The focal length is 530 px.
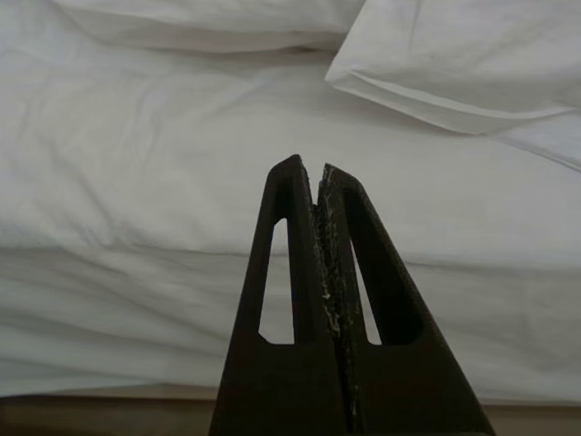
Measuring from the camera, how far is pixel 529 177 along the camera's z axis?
42.4cm

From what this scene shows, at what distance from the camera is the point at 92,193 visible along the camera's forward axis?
0.398 meters

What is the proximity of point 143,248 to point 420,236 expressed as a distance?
210 mm

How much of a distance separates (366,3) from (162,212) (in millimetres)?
208

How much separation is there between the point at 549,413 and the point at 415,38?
771 millimetres

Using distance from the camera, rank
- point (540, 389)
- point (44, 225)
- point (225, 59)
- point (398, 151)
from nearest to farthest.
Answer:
point (44, 225)
point (398, 151)
point (225, 59)
point (540, 389)

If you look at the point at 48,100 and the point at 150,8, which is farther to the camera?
the point at 48,100

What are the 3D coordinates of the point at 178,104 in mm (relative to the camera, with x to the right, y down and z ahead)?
(-92, -93, 437)

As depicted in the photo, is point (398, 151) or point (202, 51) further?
point (202, 51)

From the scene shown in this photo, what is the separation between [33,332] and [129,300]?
12.1cm

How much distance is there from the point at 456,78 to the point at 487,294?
174mm

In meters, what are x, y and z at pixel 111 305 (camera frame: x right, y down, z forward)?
(-0.152, 0.074, 0.452)

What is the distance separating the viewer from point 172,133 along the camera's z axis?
16.58 inches

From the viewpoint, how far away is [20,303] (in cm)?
45.3

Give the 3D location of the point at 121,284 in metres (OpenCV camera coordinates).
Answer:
(-0.135, 0.053, 0.426)

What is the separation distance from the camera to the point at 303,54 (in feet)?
1.568

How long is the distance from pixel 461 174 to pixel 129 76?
28.8cm

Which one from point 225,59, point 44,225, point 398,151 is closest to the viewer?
point 44,225

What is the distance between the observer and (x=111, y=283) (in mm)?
429

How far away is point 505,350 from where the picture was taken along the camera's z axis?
0.481 m

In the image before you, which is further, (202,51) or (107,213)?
(202,51)

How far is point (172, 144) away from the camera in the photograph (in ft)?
1.366

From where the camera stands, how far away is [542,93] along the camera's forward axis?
15.43 inches
